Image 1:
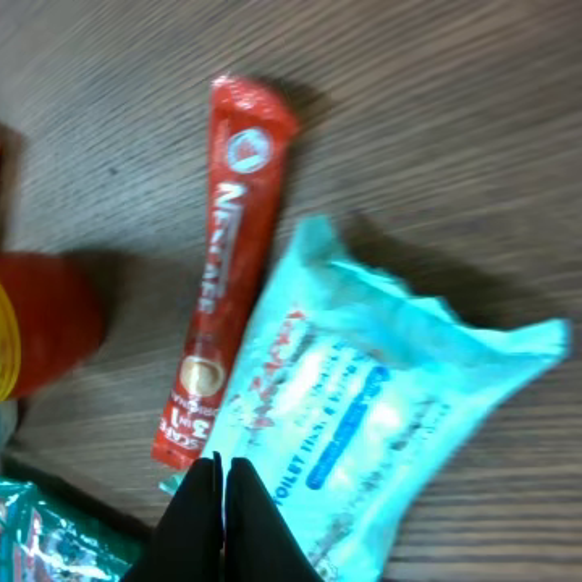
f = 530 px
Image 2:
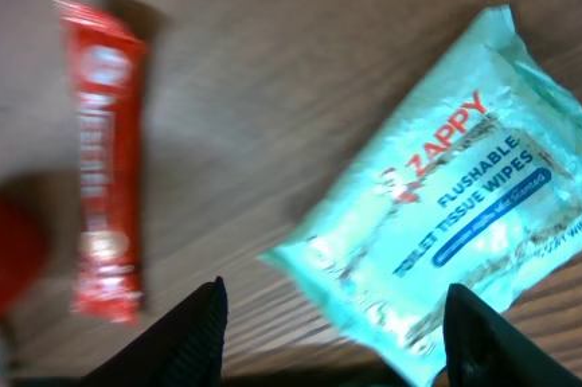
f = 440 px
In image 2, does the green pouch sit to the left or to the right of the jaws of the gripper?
right

